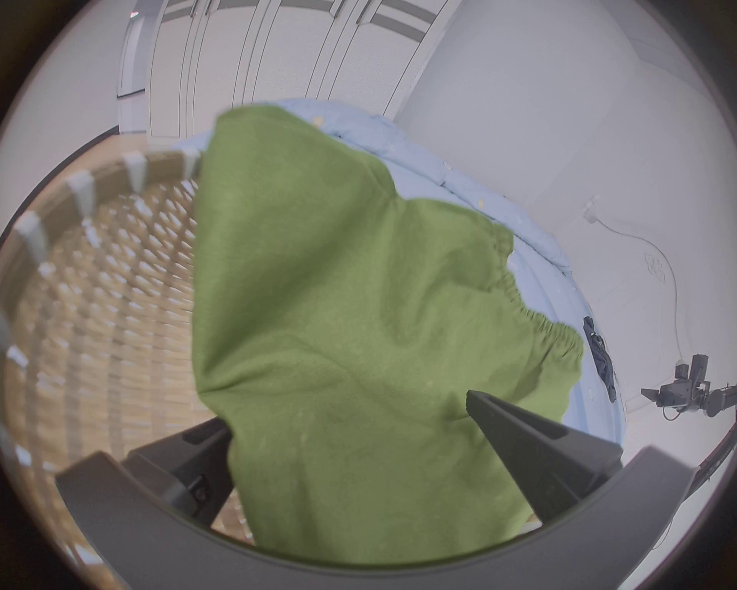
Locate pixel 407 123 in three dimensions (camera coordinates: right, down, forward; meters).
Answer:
(0.282, -1.261, 1.164)

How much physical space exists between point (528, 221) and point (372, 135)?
78.3cm

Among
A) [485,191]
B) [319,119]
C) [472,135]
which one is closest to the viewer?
[319,119]

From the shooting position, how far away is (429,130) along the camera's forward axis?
1.188m

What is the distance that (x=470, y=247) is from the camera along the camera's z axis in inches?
5.42

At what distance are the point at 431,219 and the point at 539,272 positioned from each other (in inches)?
28.01

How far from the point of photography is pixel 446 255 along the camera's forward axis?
0.421 ft

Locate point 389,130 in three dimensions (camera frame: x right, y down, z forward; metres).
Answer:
(0.072, -0.601, 0.591)

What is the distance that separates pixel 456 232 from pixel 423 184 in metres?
0.460

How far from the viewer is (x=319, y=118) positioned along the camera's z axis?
454 millimetres

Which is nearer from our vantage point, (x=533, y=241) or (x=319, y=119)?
(x=319, y=119)

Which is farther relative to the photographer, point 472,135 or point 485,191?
point 472,135

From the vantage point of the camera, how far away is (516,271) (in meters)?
0.436

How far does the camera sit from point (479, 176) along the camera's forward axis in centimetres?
141.5

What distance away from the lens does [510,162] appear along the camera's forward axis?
1.261 m

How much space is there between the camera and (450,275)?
132mm

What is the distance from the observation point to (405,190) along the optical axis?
1.355 ft

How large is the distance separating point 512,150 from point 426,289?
1.954 meters

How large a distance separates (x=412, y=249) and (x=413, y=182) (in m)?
0.450

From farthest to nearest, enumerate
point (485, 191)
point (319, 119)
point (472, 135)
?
point (472, 135)
point (485, 191)
point (319, 119)

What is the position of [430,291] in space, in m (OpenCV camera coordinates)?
(0.039, -0.002, 0.125)

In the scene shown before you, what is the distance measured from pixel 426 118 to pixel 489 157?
0.607 m
